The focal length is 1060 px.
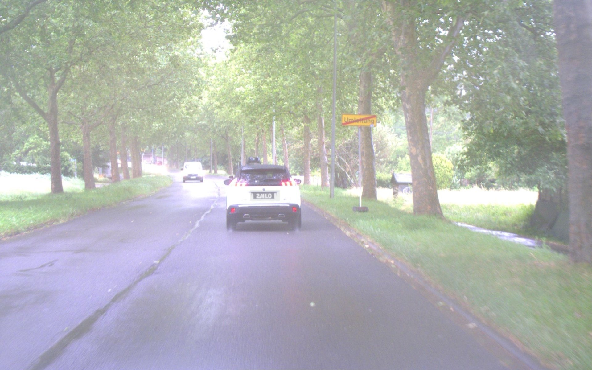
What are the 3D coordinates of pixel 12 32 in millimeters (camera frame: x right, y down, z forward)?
(-9668, -5085, 36315)

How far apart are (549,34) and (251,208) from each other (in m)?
8.18

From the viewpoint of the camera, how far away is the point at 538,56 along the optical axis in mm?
24802

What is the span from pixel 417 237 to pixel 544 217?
84.4ft

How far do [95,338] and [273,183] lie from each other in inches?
579

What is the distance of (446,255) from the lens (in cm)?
1548

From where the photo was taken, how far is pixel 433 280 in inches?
529

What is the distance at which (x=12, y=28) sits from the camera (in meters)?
35.7

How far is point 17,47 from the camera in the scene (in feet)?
139

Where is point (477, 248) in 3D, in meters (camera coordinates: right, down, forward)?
(2.91, 1.06, 16.81)

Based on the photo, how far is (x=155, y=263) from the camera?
55.3 feet

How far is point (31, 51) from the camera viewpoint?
4118 cm

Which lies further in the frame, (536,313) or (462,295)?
(462,295)

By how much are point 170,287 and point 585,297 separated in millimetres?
5125

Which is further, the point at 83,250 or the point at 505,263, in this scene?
the point at 83,250

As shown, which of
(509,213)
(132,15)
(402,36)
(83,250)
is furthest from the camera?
(509,213)

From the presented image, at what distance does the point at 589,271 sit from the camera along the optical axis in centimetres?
1351

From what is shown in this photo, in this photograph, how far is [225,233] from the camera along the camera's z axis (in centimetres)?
2383

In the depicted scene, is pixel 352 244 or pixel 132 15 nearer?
pixel 352 244

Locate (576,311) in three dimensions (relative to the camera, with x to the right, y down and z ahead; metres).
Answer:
(2.60, 1.19, 9.72)

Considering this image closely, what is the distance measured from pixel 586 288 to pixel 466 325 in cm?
229

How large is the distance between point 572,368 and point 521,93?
70.4ft

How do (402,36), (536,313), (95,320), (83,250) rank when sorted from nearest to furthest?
1. (536,313)
2. (95,320)
3. (83,250)
4. (402,36)
